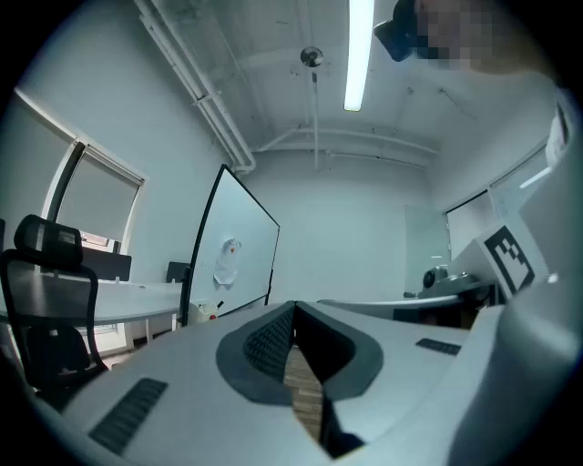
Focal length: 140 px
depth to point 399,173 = 212 centimetres
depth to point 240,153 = 200 centimetres
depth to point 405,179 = 207 centimetres
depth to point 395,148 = 191 centimetres
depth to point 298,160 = 249 centimetres
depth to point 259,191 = 242 centimetres
